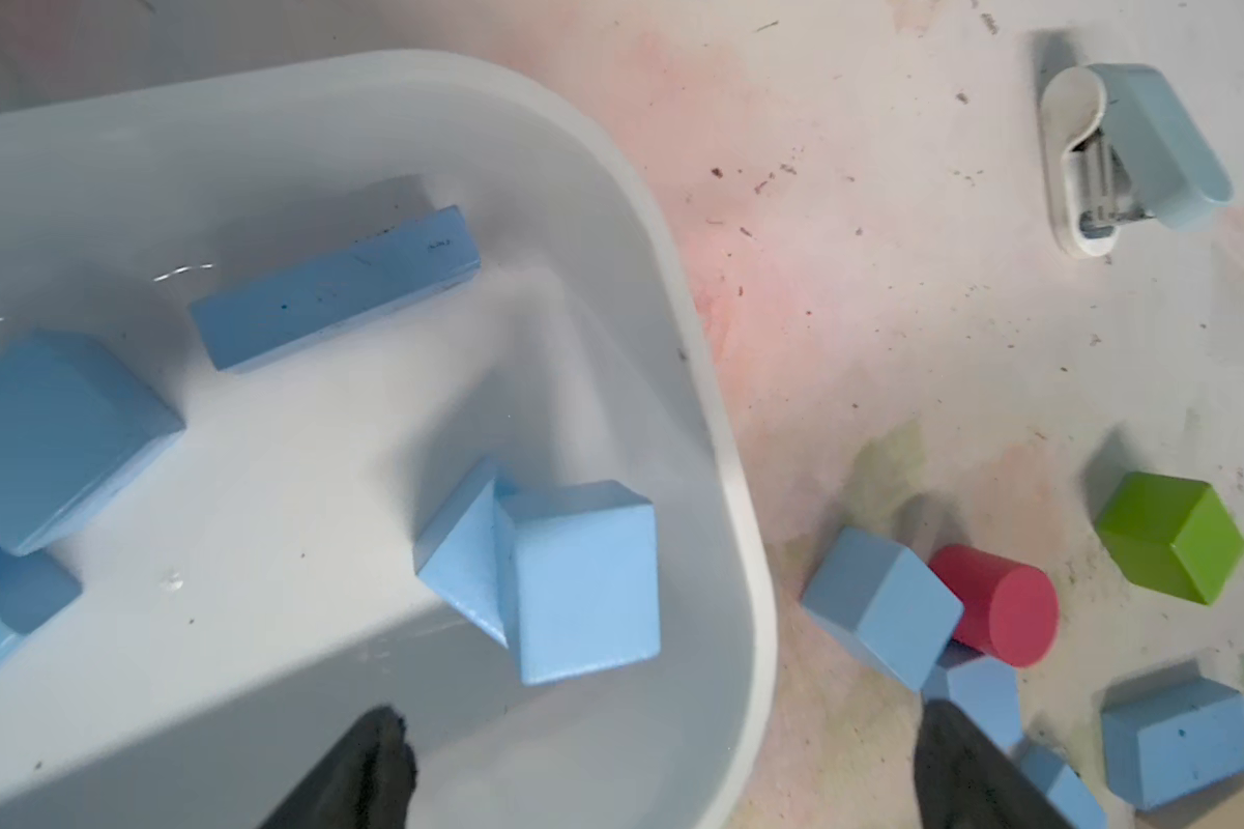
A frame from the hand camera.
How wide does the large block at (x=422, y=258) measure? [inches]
0.6 inches
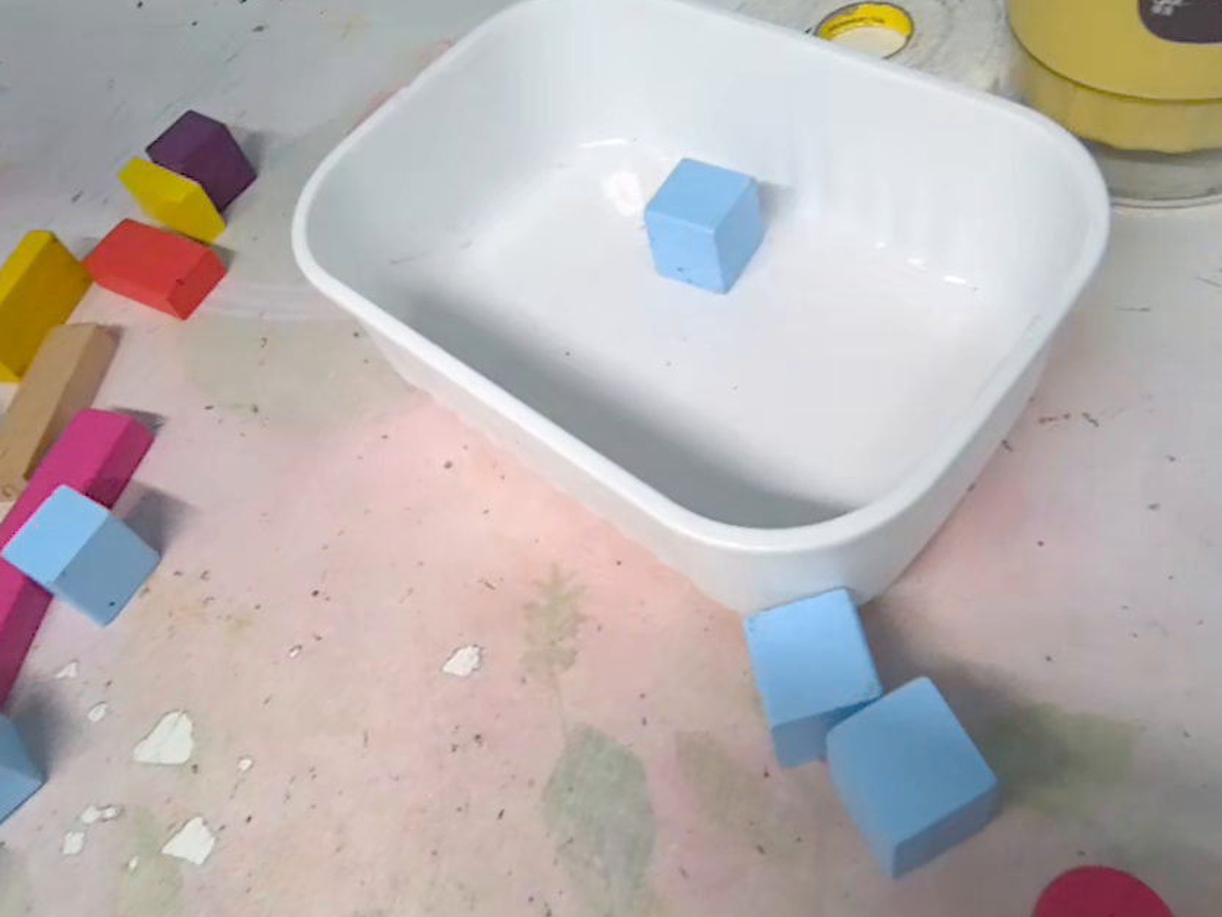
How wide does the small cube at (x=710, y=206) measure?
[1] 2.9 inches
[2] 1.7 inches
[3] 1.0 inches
2
